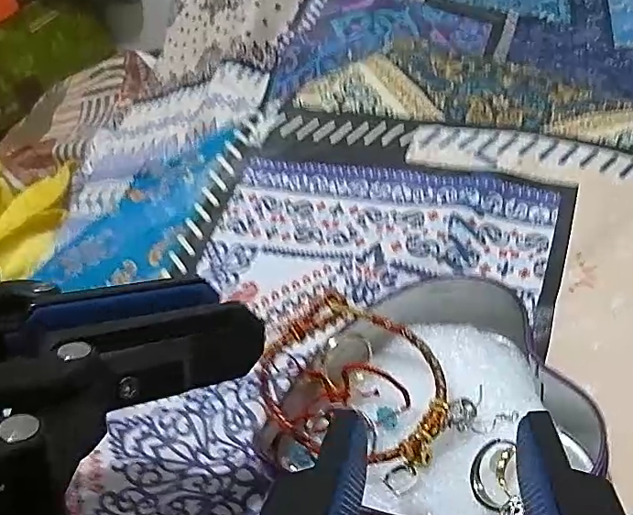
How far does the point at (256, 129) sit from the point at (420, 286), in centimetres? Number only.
15.9
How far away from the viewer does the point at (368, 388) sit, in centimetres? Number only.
18.1
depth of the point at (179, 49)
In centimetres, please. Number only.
61.9
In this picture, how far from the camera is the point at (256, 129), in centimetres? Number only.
31.3
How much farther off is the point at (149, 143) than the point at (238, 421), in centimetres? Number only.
34.7
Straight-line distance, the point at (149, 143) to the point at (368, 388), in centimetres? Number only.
44.8
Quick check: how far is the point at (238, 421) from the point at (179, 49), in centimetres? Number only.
52.8
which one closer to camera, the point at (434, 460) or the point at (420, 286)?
point at (434, 460)
